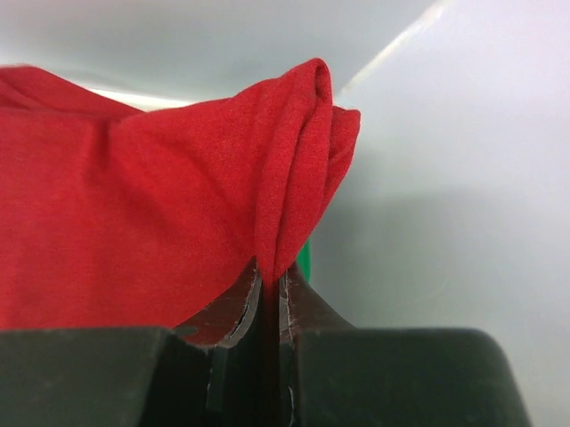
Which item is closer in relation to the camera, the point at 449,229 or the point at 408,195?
the point at 449,229

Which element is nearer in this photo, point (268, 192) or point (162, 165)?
point (268, 192)

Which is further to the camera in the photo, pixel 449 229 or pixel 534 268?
pixel 449 229

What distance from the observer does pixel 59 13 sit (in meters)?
0.192

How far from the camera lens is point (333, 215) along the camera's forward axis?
267 mm

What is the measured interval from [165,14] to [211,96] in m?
0.083

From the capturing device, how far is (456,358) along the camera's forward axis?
3.1 centimetres

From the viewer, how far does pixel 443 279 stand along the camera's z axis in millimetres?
173

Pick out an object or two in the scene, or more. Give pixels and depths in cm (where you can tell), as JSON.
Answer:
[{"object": "dark red t-shirt", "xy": [134, 205], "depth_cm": 21.6}, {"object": "bright green t-shirt", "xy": [305, 256]}]

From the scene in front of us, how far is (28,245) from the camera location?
20.2cm

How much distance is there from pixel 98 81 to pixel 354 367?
28.4 cm

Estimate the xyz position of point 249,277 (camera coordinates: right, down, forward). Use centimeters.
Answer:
(-1.2, 2.0, 11.4)

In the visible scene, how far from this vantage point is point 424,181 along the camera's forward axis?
0.601ft

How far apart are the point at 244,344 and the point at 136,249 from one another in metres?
0.169

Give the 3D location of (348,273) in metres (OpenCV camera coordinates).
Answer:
(0.043, 0.040, 0.247)

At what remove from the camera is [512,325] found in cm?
14.4

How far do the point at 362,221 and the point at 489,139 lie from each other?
0.098 meters

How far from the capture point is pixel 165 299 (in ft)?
0.668
